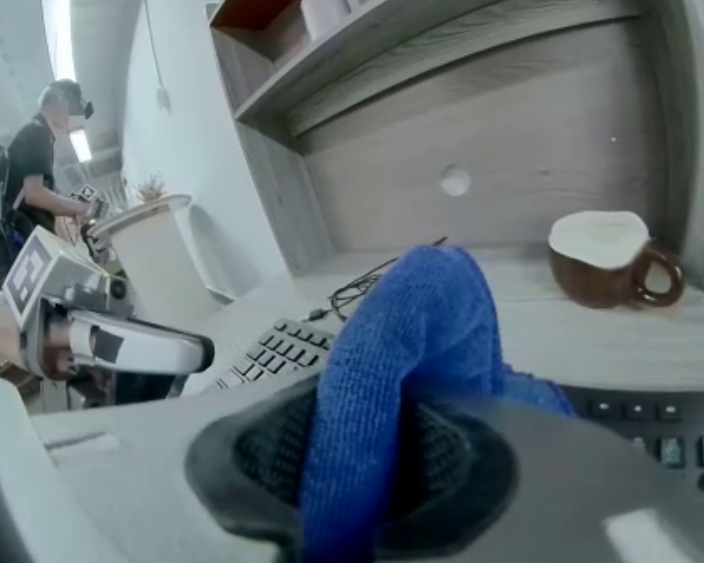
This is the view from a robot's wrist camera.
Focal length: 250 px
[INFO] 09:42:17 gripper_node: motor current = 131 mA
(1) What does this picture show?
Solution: It shows a gripper holding a blue cloth above a desk that has a brown mug and a keyboard on it.
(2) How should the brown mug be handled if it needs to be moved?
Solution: Grip it firmly by the handle or body and keep it upright, so that it doesn't tip over or get knocked.
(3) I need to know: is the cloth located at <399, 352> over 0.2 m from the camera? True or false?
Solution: false
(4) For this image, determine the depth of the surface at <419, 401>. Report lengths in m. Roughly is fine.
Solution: 0.08 m
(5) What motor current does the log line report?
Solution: The log line reports a motor current of 131 mA.
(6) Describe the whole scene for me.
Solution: A gripper holds a blue cloth over a desk with a keyboard, a black cable and a brown mug near a wooden back panel with shelving above. On the left, another gripper-like device with a square black-and-white marker is visible. A person in dark clothing stands further back, near a pale round stand or table.
